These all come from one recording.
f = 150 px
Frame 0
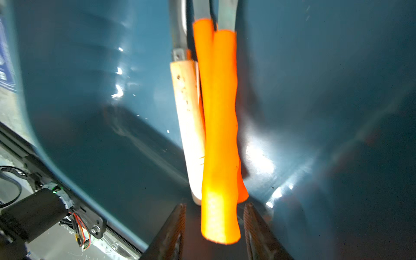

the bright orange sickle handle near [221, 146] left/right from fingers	Right: 0.6 centimeters.
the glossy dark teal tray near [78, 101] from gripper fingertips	16.3 centimeters.
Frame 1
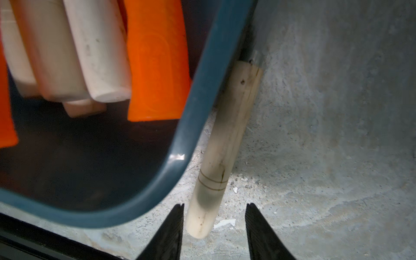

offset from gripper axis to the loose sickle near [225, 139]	Right: 0.8 centimeters / up: 3.8 centimeters.
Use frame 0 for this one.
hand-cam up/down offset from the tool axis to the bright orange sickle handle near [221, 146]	Up: 2.8 centimeters.
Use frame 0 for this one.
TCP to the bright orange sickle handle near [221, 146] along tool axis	3.0 centimeters.
